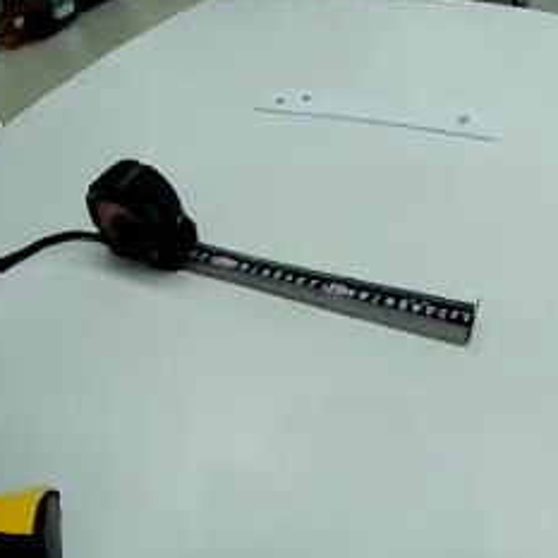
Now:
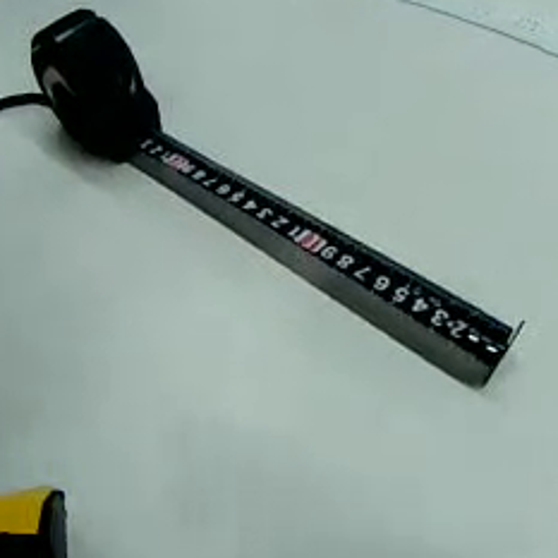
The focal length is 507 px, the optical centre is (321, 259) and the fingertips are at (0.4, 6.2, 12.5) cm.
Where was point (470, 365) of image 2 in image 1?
[456, 332]
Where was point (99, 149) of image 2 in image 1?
[161, 263]
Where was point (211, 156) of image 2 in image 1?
[247, 253]
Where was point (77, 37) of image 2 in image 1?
[133, 181]
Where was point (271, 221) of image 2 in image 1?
[308, 284]
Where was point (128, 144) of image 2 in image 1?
[180, 256]
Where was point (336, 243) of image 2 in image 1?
[353, 286]
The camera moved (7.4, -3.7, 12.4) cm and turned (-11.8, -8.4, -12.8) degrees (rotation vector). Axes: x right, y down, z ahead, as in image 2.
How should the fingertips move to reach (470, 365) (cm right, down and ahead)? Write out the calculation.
In image 1: (456, 332)
Lens distortion: small
With the camera's turn undone = (456, 332) rotated by (11.8, 8.4, 12.8) degrees = (528, 266)
Parallax in y = 266 - 365 = -99 px
Pixels from centre = 266 - 259 = 7 px
Depth = (focal length · move down - pixels from centre · move ahead) / parallax = (507 · (-3.7) - 7 · 12.4) / (-99) = (-1875.9 - 86.8) / (-99) = -1962.7 / (-99) = 19.8 cm
Right of the camera ≈ 6.1 cm
Down from the camera ≈ 4.3 cm
From the fingertips = (right, down, depth) - fingertips = (6.1, 4.3, 19.8) - (0.4, 6.2, 12.5) = (5.7, -1.9, 7.3) cm
If I closed now, would that point be between the fingertips? no
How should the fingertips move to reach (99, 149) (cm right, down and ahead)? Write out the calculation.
In image 1: (161, 263)
Lens distortion: too large to triangulate
Depth ≈ 29.1 cm
Right of the camera ≈ -13.9 cm
Down from the camera ≈ -6.9 cm
From the fingertips = (right, down, depth) - fingertips = (-13.9, -6.9, 29.1) - (0.4, 6.2, 12.5) = (-14.3, -13.1, 16.6) cm
If I closed now, would that point be between the fingertips? no
